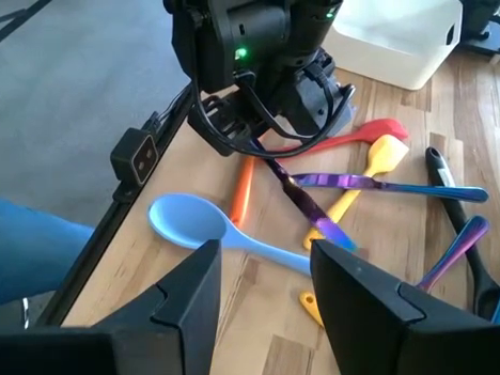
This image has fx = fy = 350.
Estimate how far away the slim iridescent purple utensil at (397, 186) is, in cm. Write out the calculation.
Actual size ≈ 21.8 cm
Opposite edges: (293, 177), (487, 195)
Size in the image = √((487 - 293)² + (195 - 177)²) = 195 px
Distance from the camera = focal length · actual size / size in the image = 350 · 21.8 / 195 = 39.1 cm
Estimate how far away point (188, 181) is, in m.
0.401
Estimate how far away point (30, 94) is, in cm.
158.7
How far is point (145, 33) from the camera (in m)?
1.878
